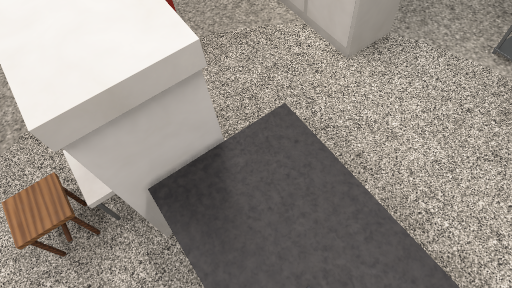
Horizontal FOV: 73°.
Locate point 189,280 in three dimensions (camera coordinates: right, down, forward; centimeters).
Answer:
(-50.5, 103.6, 264.2)

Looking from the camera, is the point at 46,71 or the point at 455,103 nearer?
the point at 46,71

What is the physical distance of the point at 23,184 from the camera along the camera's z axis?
10.377 ft

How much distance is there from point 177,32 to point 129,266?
200.4cm

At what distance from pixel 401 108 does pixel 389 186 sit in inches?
31.91

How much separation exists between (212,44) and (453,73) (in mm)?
2477

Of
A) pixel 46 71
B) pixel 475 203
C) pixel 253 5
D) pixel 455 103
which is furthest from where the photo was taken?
pixel 253 5

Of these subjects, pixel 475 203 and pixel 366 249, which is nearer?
pixel 366 249

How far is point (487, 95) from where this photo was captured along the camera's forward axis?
3.235 meters

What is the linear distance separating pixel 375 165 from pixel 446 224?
69.2cm

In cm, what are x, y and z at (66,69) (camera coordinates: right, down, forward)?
(-78.6, -30.9, 144.4)

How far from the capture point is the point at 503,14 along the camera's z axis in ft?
12.179

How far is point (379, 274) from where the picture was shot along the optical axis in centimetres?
177.1

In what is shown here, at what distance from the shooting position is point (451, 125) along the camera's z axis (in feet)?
10.209

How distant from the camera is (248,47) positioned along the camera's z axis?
148.46 inches

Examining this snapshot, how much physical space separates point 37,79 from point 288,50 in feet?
8.834

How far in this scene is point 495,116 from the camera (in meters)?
3.121

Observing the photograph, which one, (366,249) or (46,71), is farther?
(366,249)

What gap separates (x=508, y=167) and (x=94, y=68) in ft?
10.336

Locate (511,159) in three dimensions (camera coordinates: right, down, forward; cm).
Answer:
(213.6, 13.0, 291.1)

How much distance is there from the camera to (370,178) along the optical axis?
115.25 inches

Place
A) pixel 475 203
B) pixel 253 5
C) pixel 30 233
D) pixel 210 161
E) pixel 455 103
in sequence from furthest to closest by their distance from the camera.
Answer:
1. pixel 253 5
2. pixel 455 103
3. pixel 475 203
4. pixel 30 233
5. pixel 210 161

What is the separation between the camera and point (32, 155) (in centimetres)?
330.9
